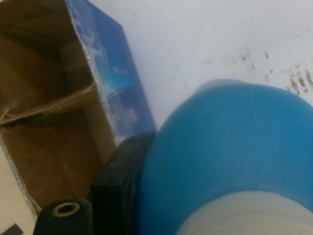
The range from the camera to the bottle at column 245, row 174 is 0.07 meters.
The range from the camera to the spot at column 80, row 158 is 0.38 meters.
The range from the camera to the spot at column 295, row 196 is 0.06 meters.
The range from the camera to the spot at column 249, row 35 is 0.39 meters.
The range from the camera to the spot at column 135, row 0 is 0.41 meters.
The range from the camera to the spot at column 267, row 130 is 0.07 meters.
